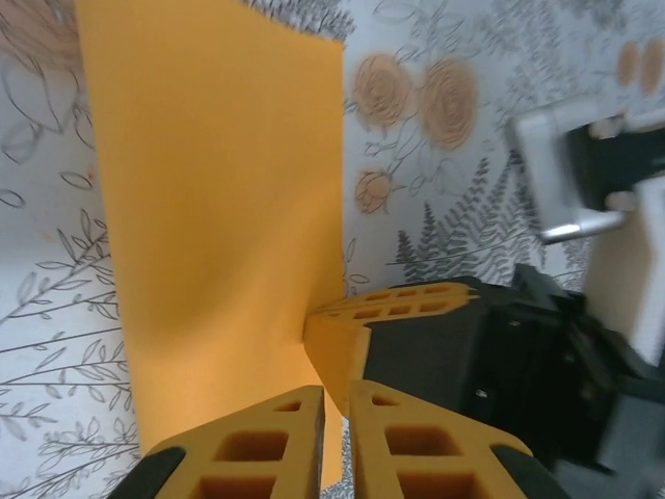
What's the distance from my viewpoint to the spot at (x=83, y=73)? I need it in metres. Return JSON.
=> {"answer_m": 0.106}
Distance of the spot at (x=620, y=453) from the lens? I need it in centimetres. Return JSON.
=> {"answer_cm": 9.1}
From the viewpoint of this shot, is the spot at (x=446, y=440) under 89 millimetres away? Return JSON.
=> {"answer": true}
